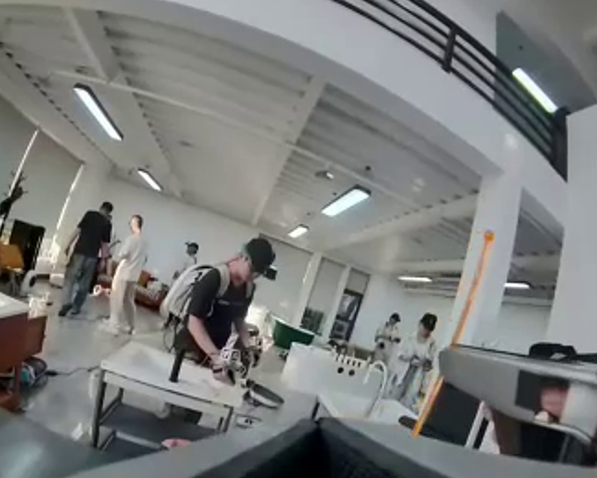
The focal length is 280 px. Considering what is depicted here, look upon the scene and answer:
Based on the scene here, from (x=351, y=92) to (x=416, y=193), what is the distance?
6.061 feet

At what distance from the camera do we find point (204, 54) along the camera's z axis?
2.048m

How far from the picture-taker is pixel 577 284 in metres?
1.634

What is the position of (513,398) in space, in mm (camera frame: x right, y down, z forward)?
(107, 76, 100)

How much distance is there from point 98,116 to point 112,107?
0.477 m

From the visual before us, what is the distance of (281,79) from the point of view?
212.3cm

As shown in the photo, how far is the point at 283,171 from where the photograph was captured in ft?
12.667

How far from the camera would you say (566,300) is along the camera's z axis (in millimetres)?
1675

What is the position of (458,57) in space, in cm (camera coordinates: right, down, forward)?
(128.5, -157.3, 197.7)

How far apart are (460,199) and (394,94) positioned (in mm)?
1811

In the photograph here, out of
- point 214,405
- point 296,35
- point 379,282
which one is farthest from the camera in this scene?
point 379,282

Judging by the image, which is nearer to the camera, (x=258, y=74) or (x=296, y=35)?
(x=296, y=35)

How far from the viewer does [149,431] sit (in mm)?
1162

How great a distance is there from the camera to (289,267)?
5.439m

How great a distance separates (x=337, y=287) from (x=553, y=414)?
5143 millimetres

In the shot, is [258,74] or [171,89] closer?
[258,74]

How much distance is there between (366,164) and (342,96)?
3.165 ft

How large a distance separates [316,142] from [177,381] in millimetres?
2514

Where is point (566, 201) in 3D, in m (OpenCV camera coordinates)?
(2.440, -0.457, 1.945)

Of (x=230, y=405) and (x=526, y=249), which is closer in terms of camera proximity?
(x=230, y=405)

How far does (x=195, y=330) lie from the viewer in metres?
1.427

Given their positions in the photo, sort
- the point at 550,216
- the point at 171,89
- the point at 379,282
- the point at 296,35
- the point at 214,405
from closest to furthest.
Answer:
the point at 214,405 < the point at 296,35 < the point at 550,216 < the point at 171,89 < the point at 379,282

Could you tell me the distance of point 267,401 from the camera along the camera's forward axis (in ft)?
9.309
